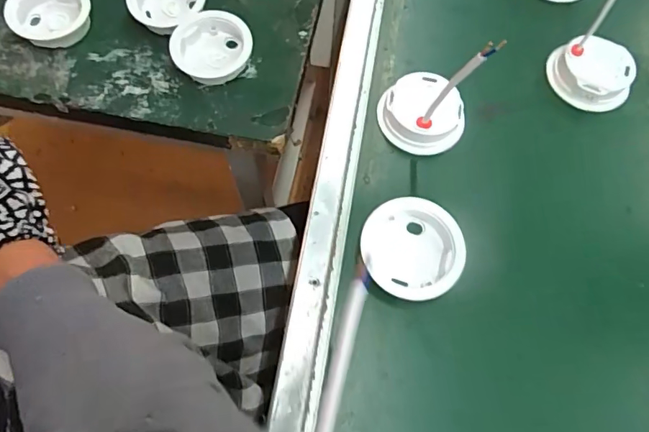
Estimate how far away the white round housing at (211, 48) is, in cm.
44.3
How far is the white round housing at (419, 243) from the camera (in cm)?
34.6
